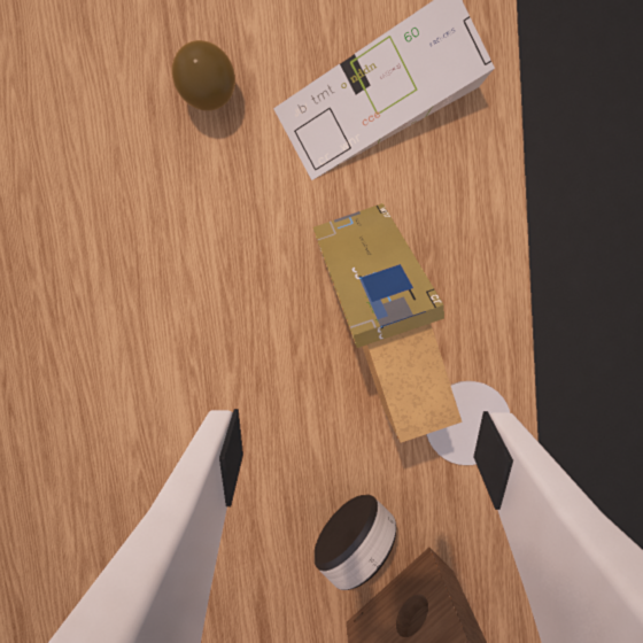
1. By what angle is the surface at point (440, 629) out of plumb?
0 degrees
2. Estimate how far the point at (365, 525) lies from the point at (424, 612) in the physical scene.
12.3 centimetres
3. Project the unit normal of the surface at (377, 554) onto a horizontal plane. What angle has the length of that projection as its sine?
27 degrees
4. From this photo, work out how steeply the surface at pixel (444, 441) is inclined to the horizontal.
0 degrees
